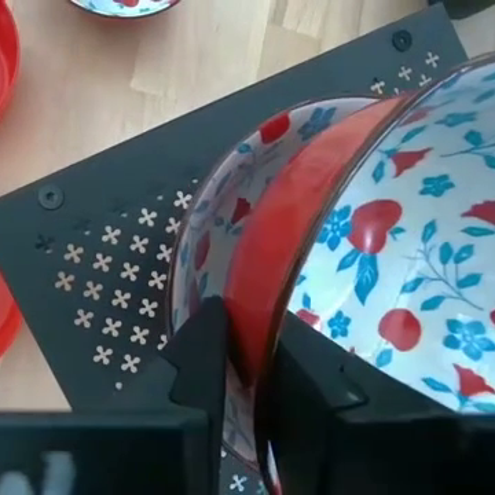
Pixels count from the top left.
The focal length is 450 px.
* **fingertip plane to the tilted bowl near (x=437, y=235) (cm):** 4.9
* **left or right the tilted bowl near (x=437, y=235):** right
